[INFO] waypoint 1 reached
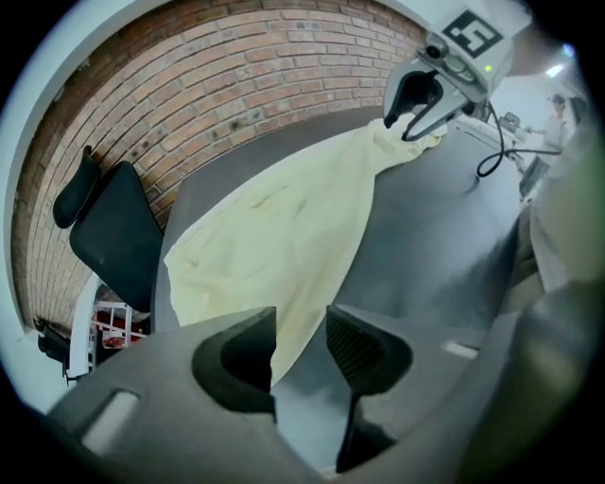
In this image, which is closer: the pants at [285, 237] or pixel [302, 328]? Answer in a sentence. Between the pants at [285, 237] and pixel [302, 328], the one closer to the camera is pixel [302, 328].
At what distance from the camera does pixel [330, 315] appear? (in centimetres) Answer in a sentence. Pixel [330, 315] is at a depth of 8.9 cm.
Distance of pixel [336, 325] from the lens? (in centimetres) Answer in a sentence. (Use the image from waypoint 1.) Pixel [336, 325] has a depth from the camera of 8.2 cm.
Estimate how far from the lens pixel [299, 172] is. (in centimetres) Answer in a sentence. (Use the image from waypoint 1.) The scene depth at pixel [299, 172] is 26.6 cm.
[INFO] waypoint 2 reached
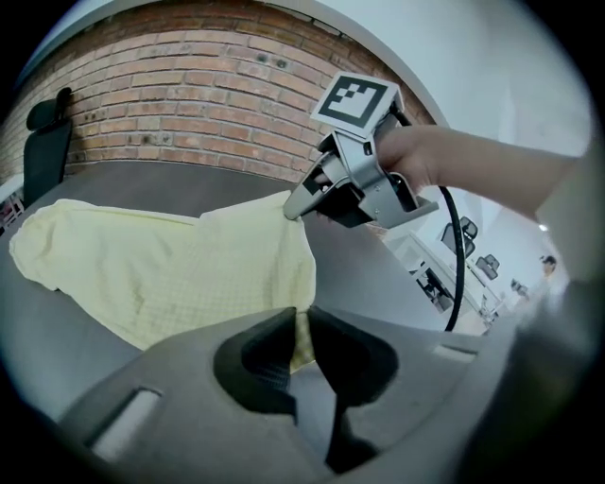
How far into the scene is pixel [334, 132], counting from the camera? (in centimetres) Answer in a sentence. Along the camera's viewing axis, pixel [334, 132] is 11.0 cm out.
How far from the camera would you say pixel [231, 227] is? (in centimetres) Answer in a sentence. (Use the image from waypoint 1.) From where the picture was taken, pixel [231, 227] is about 21.3 cm away.
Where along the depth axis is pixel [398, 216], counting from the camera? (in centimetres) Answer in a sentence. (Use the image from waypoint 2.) The distance between the lens and pixel [398, 216] is 12.2 cm.
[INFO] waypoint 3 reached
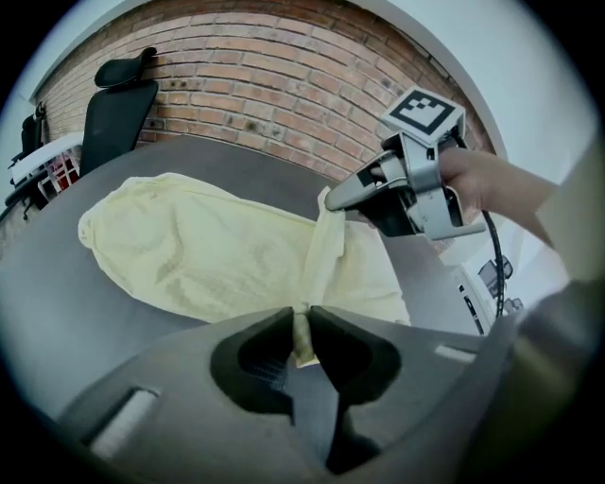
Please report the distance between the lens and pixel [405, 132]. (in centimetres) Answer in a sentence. From the lens, pixel [405, 132] is about 9.7 cm away.
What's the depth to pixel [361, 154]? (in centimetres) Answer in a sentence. The distance from the camera to pixel [361, 154] comes out to 49.7 cm.
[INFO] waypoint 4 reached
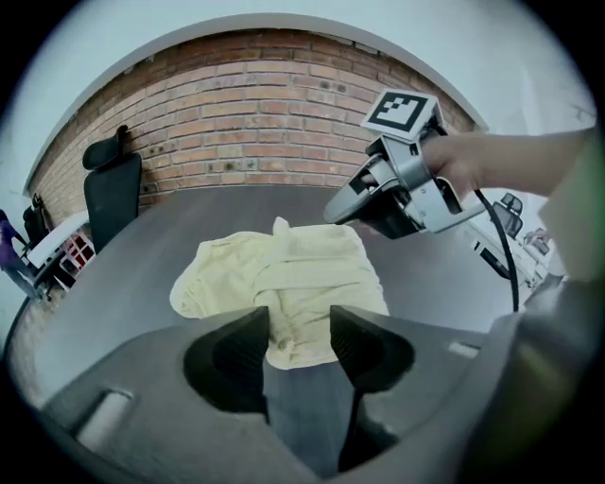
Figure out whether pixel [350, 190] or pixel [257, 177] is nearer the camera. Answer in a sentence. Between pixel [257, 177] and pixel [350, 190], the one more in the foreground is pixel [350, 190].
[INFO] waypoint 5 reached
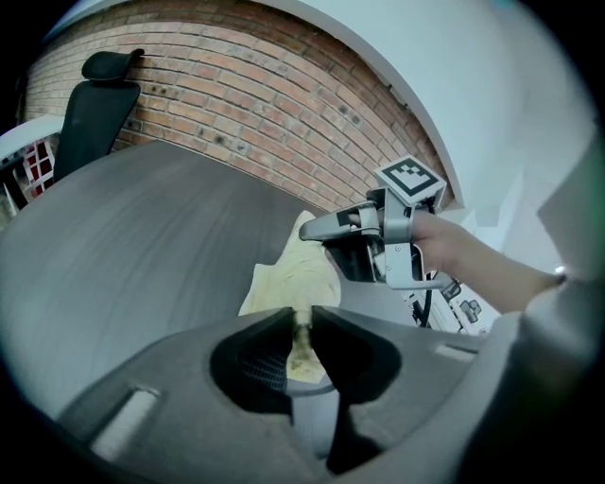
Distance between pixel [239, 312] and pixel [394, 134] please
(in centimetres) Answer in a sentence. Pixel [239, 312] and pixel [394, 134] sit about 88.2 cm from each other.
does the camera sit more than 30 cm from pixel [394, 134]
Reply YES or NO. YES
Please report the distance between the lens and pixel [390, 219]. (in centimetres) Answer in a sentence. Measured from the camera, pixel [390, 219] is 12.7 cm away.
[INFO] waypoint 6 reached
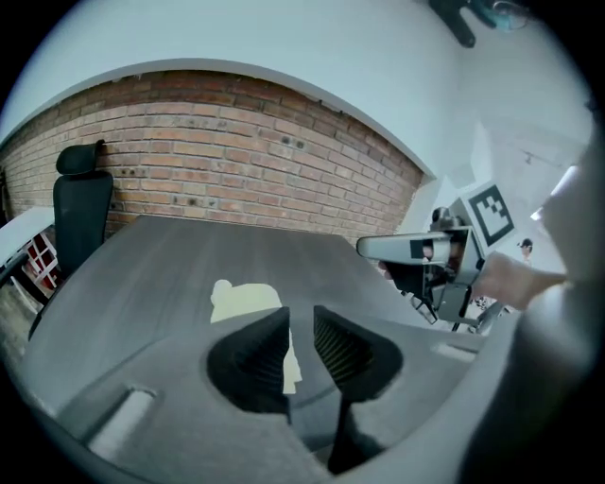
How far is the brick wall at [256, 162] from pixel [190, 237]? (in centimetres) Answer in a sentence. Going straight from the brick wall at [256, 162] to pixel [190, 237] covers 42.7 cm.
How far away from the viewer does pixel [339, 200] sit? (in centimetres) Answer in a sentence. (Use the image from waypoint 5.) The camera sees pixel [339, 200] at a depth of 73.5 cm.
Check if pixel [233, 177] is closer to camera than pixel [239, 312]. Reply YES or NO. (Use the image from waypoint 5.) NO
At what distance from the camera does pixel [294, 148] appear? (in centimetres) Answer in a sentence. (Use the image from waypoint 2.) Along the camera's viewing axis, pixel [294, 148] is 52.4 cm out.
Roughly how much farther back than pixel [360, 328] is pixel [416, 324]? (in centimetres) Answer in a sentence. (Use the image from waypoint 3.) Subtracting the depth of pixel [360, 328] from that of pixel [416, 324] gives 11.1 cm.
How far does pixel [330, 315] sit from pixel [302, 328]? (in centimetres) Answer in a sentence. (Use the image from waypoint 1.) distance from pixel [302, 328] to pixel [330, 315] is roughly 4.4 cm
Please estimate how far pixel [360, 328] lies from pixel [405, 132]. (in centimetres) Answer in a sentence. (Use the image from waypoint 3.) A straight line from pixel [360, 328] to pixel [405, 132] would be 16.4 cm long.
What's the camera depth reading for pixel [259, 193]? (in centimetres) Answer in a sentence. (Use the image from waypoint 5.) Pixel [259, 193] appears at a camera distance of 49.9 cm.
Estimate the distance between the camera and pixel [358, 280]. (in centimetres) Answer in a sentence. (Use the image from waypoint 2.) In camera coordinates, pixel [358, 280] has a depth of 25.8 cm.
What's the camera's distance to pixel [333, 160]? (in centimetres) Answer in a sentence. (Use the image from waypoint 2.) From where the picture was taken, pixel [333, 160] is about 13.3 cm away.
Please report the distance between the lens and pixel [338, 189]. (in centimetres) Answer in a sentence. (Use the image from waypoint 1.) The z-distance from the camera to pixel [338, 189] is 20.5 cm.
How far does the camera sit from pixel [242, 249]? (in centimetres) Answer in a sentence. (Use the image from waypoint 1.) The estimated depth of pixel [242, 249] from the camera is 18.1 cm.
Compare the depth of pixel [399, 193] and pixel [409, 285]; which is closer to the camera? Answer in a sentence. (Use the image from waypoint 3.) Pixel [399, 193] and pixel [409, 285] differ in depth, and the closer of them is pixel [399, 193].
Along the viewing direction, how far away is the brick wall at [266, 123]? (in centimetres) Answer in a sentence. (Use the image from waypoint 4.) The distance between the lens and the brick wall at [266, 123] is 46.5 cm.
